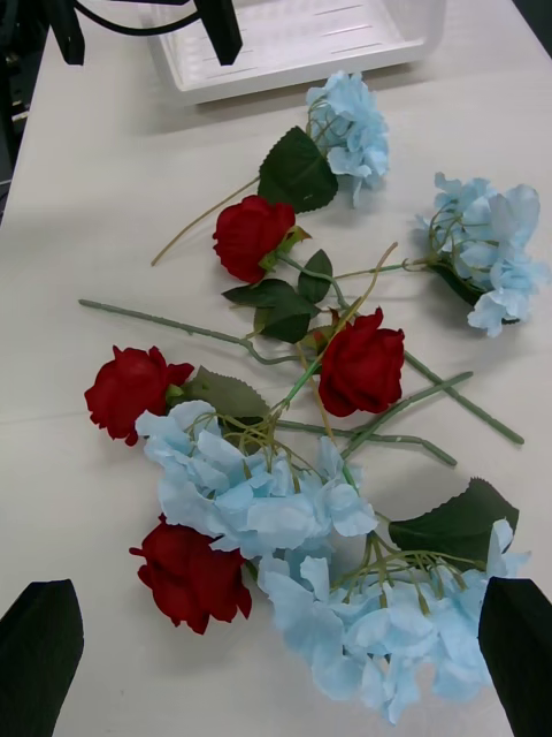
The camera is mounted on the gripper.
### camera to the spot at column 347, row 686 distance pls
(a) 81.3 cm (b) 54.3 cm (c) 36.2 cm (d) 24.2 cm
d

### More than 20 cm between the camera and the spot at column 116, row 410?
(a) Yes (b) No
a

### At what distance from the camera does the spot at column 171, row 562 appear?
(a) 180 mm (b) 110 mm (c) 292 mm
c

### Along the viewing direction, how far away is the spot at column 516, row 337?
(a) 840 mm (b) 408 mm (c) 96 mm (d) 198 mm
b

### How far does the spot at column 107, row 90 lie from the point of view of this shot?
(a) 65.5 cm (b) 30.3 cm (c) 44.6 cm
a

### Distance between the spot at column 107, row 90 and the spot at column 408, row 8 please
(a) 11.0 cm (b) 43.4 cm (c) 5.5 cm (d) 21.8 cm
b

